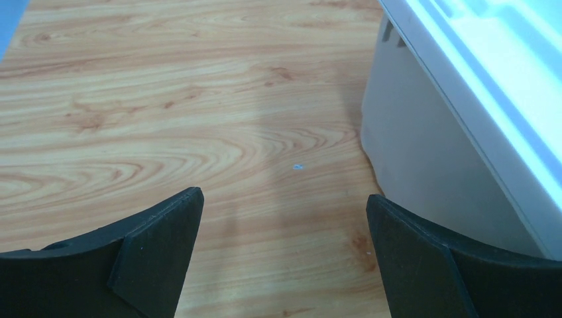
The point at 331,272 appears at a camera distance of 195 mm.
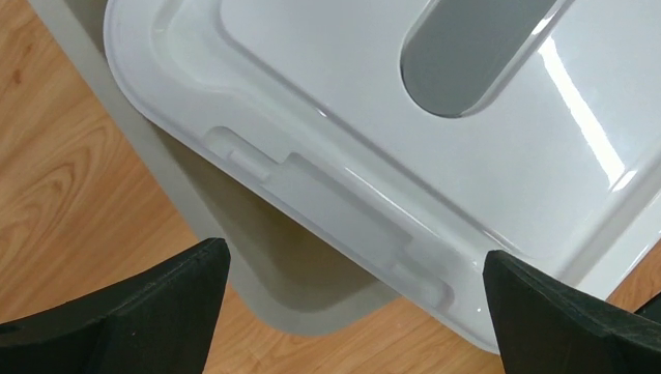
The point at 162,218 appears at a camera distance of 333 mm.
